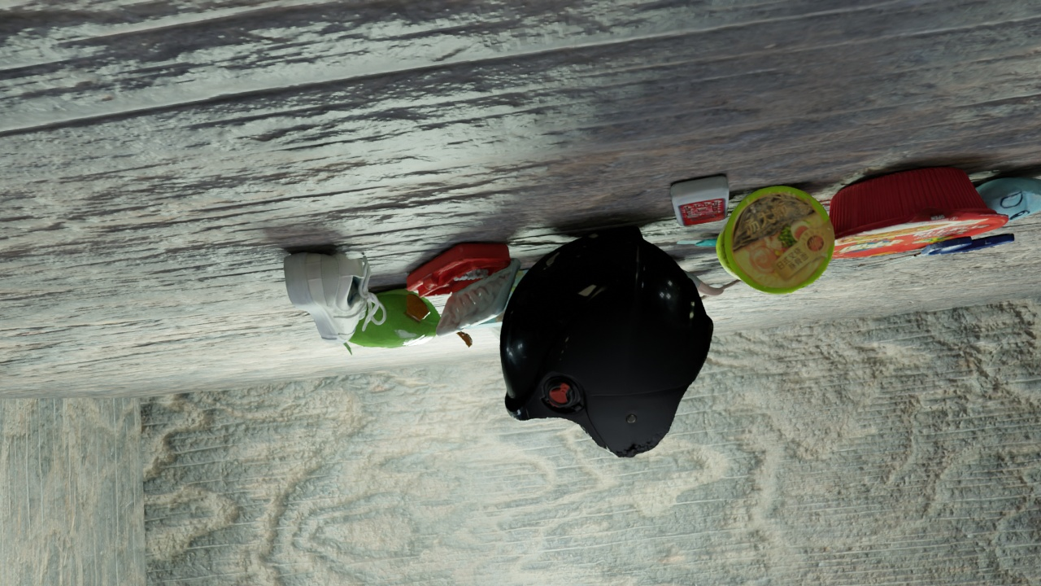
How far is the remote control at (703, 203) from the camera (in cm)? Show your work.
Opposite edges: (672, 204), (729, 194)
True size across the line of sight ≈ 6.0 cm
Apparent size = √((729 - 672)² + (204 - 194)²) = 58 px
Focal length ≈ 750 px
Depth = focal length × true size / apparent size = 750 × 6.0 / 58 = 77.6 cm
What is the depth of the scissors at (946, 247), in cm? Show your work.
Opposite edges: (894, 258), (1010, 242)
True size across the line of sight ≈ 13.6 cm
Apparent size = √((1010 - 894)² + (258 - 242)²) = 117 px
Depth = focal length × true size / apparent size = 750 × 13.6 / 117 = 87.2 cm
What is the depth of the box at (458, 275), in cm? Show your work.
Opposite edges: (424, 297), (506, 244)
True size across the line of sight ≈ 12.6 cm
Apparent size = √((506 - 424)² + (297 - 244)²) = 98 px
Depth = focal length × true size / apparent size = 750 × 12.6 / 98 = 96.4 cm
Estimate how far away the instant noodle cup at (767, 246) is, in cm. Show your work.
Opposite edges: (716, 242), (834, 242)
True size across the line of sight ≈ 13.1 cm
Apparent size = 834 - 716 = 118 px
Depth = focal length × true size / apparent size = 750 × 13.1 / 118 = 83.3 cm
